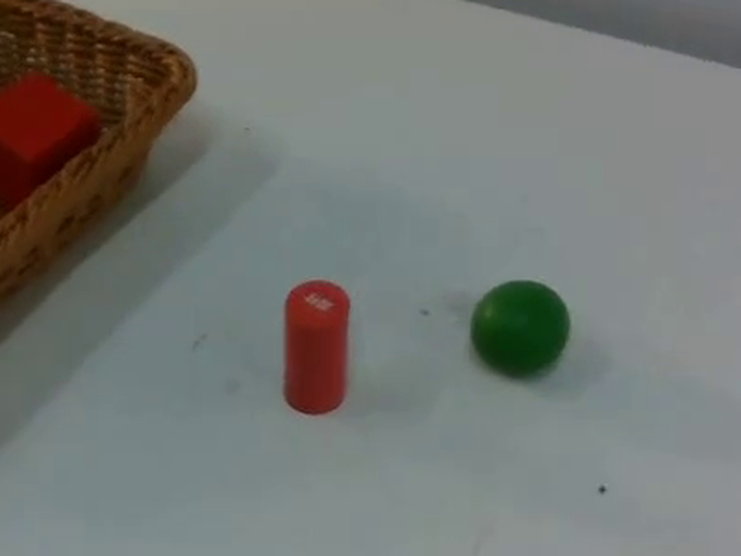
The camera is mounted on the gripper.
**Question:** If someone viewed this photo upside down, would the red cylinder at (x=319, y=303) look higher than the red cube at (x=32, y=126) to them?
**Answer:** yes

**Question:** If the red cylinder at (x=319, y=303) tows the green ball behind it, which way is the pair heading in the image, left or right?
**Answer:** left

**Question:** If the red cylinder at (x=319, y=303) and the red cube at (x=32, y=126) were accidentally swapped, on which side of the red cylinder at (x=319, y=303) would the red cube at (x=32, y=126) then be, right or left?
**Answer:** right

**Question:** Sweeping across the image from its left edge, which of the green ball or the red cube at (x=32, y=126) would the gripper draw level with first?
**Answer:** the red cube

